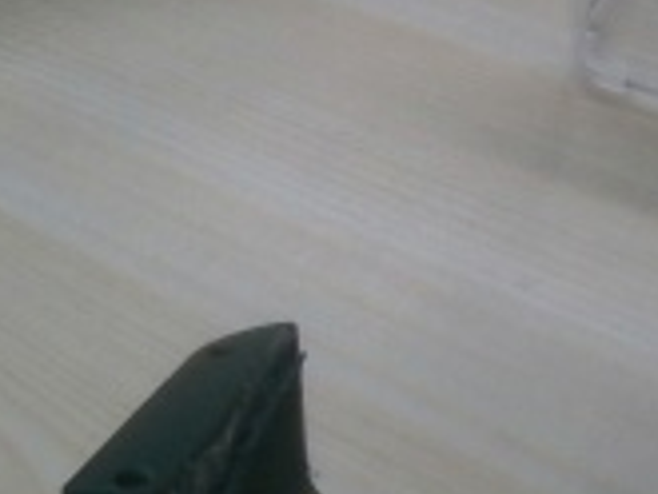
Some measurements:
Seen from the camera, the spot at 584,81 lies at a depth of 7.3 inches.
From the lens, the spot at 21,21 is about 9.6 inches away.
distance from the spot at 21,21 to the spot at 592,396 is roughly 6.9 inches
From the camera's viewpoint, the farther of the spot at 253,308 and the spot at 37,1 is the spot at 37,1.
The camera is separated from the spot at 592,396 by 6.0 inches.
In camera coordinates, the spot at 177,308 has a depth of 7.4 inches.
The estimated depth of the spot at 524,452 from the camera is 6.0 inches.
